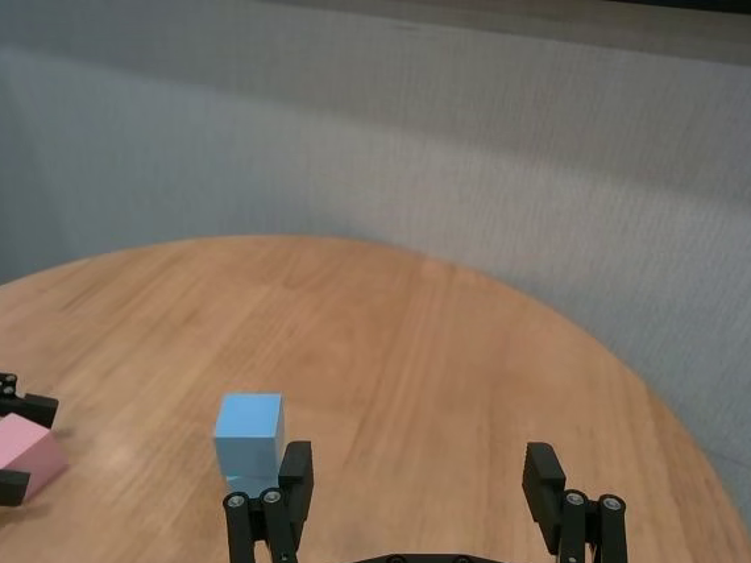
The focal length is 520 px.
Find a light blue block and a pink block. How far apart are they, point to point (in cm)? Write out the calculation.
Light blue block: pixel (250, 425), depth ≈ 25.7 cm
Pink block: pixel (13, 444), depth ≈ 27.4 cm
Offset across the image ≈ 13.2 cm
Depth offset = 27.4 - 25.7 = 1.7 cm
Distance = √(offset across the image² + depth offset²) = √(13.2² + 1.7²) = 13.3 cm
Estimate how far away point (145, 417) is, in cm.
33.6
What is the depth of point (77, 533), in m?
0.268
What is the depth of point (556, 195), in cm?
44.7
